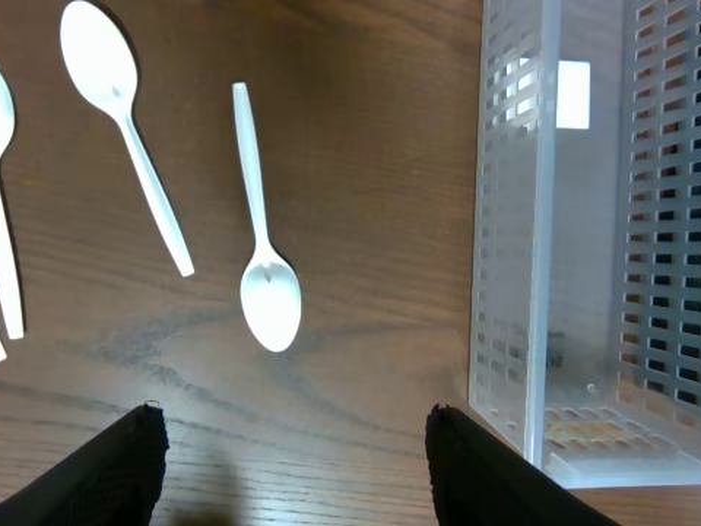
Is the target, the white spoon at (269,290), left or right of where the fingers are? Answer in a sentence.
=> The lateral correction needed for the white spoon at (269,290) is to the left.
How far is it, along the gripper's heading, from the fingertips to the white spoon at (269,290)? Answer in a sentence.
=> Along the gripper's pointing direction, the white spoon at (269,290) lies ahead of the fingertips by 192 mm.
Along the gripper's forward direction, how far do the fingertips have left to the white basket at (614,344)? Answer in a sentence.
=> Only counting the approach direction, the white basket is forward of the fingertip plane by 197 mm.
How far to the side of the end effector does the white basket lie? Answer in a sentence.
=> The off-center distance of the white basket from the gripper centerline is 223 mm right.
